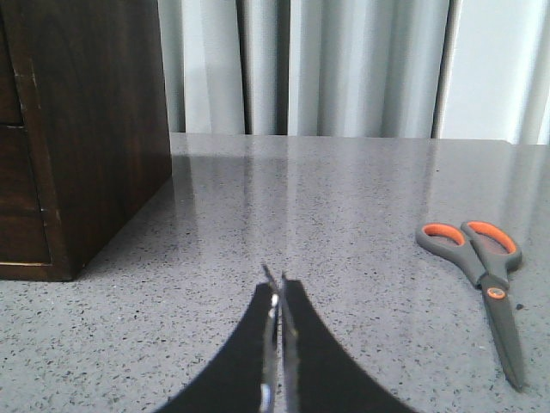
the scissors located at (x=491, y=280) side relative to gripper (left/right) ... Right
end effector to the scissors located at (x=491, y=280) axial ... 0.16m
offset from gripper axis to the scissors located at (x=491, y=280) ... Right 0.15m, down 0.09m
